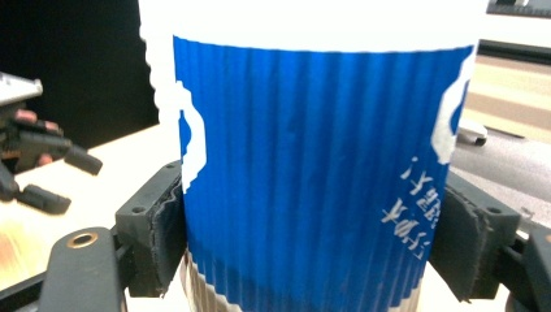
| closer to camera (pixel (108, 180) vs the cup @ (312, 176)) | the cup @ (312, 176) |
| distance camera to pixel (485, 289) | 6.7 centimetres |
| point-to-point distance the cup @ (312, 176)–pixel (89, 239) | 5.1 centimetres |
| nearer to lens (pixel (491, 70) / pixel (220, 243)) | pixel (220, 243) |
